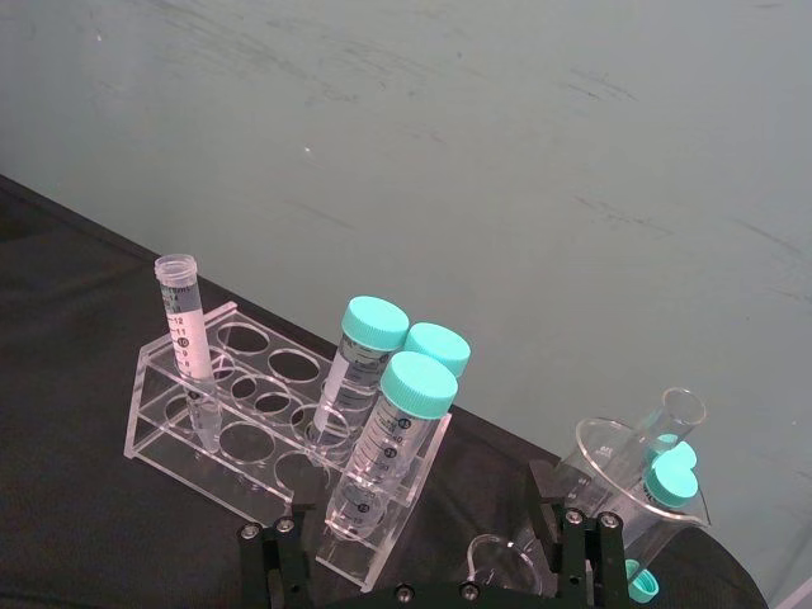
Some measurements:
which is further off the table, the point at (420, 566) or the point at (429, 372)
point at (429, 372)
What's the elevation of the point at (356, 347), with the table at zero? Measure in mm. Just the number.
118
